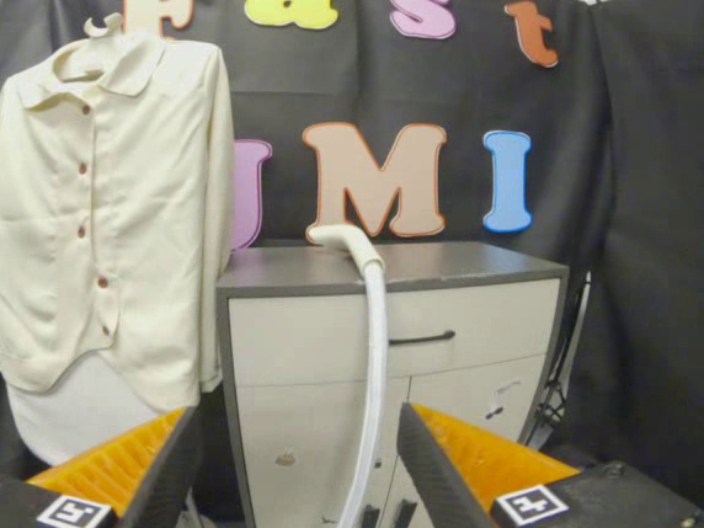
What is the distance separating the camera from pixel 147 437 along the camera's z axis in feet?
0.375

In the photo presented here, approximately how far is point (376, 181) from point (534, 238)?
50.6cm

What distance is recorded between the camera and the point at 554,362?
4.473 ft

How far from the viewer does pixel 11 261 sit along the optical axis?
447 millimetres

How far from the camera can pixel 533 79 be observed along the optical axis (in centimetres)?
97.5

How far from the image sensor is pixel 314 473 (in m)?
0.585

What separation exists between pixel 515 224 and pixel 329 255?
599 mm

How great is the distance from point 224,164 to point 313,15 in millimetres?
602

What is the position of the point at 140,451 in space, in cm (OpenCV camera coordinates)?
(-6.6, 7.1, 10.5)

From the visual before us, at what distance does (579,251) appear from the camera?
3.726 feet

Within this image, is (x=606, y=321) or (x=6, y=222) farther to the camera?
(x=606, y=321)

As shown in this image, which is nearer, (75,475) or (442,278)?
(75,475)

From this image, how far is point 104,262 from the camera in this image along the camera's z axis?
47.7 centimetres

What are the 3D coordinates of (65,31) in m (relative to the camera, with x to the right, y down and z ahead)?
(-0.687, -0.669, 0.643)

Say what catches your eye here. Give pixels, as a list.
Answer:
- cabinet (393,387)

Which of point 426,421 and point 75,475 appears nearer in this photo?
point 75,475

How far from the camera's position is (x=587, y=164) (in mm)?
1046

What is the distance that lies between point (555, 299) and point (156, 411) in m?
0.645
